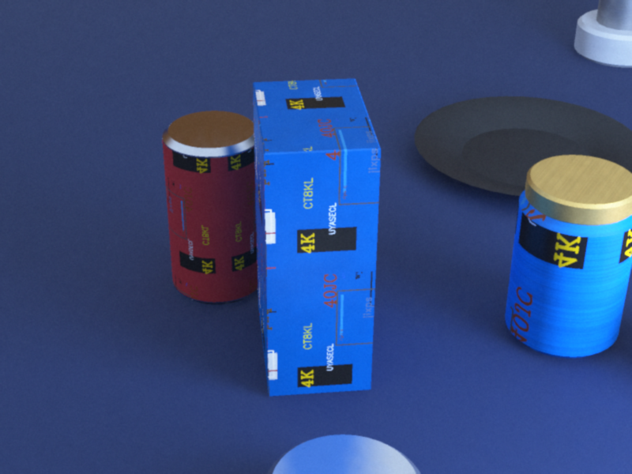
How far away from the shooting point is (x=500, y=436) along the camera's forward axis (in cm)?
64.2

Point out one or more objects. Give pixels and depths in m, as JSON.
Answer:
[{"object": "jar", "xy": [571, 256], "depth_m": 0.661}, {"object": "can", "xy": [212, 205], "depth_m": 0.712}]

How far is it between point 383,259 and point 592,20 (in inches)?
19.36

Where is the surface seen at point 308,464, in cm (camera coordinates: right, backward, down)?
(-0.4, -57.0, 12.0)

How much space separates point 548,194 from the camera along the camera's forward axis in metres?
0.66

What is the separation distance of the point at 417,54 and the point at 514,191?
13.29 inches

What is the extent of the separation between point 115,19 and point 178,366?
66.3 centimetres

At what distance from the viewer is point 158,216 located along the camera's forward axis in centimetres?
86.2

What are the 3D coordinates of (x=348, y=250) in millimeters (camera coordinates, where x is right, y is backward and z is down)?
(19, -622, 8)

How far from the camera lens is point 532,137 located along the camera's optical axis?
0.98 meters

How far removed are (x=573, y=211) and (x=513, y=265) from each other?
0.234 ft

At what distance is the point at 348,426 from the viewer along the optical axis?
0.65 m

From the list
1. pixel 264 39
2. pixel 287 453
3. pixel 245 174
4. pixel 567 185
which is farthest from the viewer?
pixel 264 39

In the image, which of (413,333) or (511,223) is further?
(511,223)

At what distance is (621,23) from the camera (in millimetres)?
1129

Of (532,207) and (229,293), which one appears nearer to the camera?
(532,207)

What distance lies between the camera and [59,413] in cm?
65.7

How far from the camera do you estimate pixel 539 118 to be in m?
1.00
